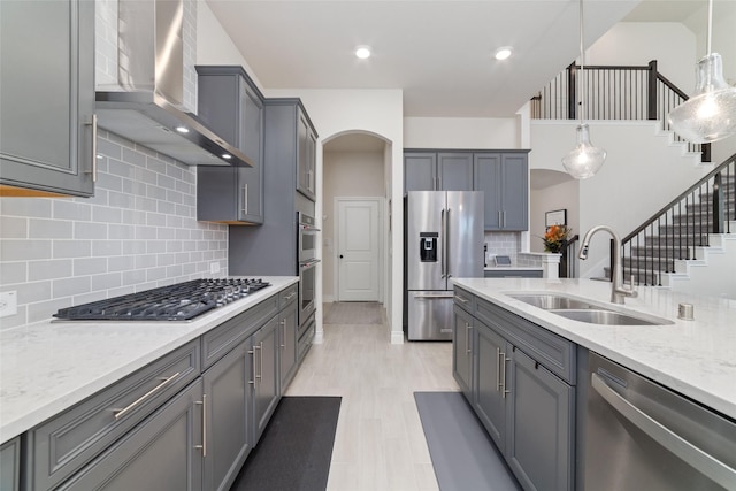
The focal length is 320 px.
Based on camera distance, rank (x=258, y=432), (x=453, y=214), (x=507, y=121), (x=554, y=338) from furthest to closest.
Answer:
(x=507, y=121) → (x=453, y=214) → (x=258, y=432) → (x=554, y=338)

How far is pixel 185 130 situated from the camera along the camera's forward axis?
1573 millimetres

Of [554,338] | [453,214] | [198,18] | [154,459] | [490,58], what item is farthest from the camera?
[453,214]

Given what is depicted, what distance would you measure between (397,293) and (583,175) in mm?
2351

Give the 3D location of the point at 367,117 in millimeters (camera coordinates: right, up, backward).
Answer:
(-7, 1619, -4004)

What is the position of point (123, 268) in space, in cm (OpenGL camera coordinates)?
(-131, -12, -170)

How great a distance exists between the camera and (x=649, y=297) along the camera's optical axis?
5.78 feet

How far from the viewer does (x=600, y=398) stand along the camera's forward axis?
3.36ft

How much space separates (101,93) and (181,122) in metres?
0.28

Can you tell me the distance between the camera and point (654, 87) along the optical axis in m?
6.02

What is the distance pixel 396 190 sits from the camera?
412 centimetres

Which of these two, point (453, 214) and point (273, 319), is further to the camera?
point (453, 214)

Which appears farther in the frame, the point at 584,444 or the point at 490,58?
the point at 490,58

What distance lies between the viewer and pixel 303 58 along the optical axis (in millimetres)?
3312

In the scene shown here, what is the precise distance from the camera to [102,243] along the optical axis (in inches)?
61.2

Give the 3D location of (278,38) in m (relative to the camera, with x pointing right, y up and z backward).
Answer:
(-0.84, 1.96, -2.99)

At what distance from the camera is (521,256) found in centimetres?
468

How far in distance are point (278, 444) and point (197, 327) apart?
1246mm

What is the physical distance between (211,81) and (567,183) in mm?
6284

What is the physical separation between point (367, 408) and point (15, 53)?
252 cm

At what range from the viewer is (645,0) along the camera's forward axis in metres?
6.05

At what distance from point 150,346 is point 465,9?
3154 millimetres

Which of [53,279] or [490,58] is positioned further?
[490,58]
